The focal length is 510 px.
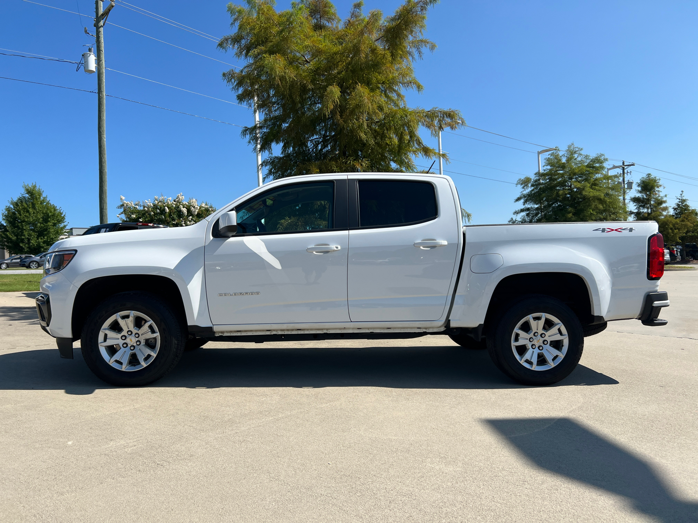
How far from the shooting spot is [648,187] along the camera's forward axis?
4566 centimetres

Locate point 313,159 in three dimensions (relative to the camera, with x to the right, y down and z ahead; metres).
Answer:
(-0.72, -2.07, 10.27)

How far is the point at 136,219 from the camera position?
77.4 feet

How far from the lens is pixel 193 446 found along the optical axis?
3463 millimetres

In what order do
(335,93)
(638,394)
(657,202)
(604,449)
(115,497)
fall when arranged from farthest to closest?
(657,202) → (335,93) → (638,394) → (604,449) → (115,497)

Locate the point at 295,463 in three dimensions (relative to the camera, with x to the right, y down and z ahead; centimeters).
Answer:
(-33, 126, 316)

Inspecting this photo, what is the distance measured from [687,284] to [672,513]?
825 inches

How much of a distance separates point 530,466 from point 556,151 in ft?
101

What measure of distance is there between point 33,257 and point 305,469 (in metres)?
51.2

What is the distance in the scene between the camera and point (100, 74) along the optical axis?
13234mm

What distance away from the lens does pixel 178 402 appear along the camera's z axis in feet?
14.6

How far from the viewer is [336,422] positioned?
12.8 ft

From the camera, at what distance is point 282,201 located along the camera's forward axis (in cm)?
512

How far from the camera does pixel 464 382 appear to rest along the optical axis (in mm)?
5078

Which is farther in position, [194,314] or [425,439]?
[194,314]

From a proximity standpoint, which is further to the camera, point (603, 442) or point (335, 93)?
point (335, 93)

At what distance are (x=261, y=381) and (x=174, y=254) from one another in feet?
5.03

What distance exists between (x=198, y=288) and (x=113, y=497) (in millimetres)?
2340

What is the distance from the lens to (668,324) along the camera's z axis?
9.48 metres

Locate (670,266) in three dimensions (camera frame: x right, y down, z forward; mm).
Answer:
(25686, 435, 40531)

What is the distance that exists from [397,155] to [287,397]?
268 inches

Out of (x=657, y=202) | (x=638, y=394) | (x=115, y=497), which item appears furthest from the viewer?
(x=657, y=202)

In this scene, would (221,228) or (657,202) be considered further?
(657,202)
